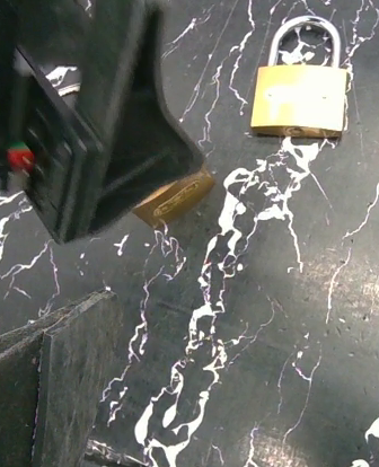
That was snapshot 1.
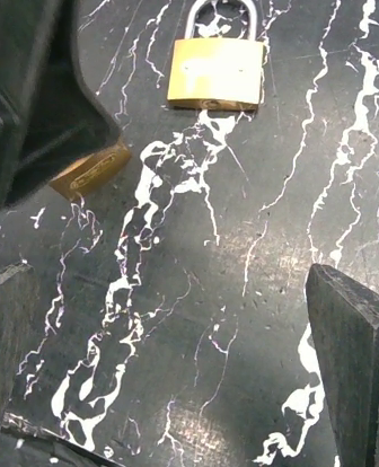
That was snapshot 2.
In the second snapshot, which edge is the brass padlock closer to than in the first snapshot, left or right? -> left
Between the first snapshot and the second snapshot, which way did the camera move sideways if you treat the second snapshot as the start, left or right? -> left
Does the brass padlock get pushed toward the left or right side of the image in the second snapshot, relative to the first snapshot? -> left
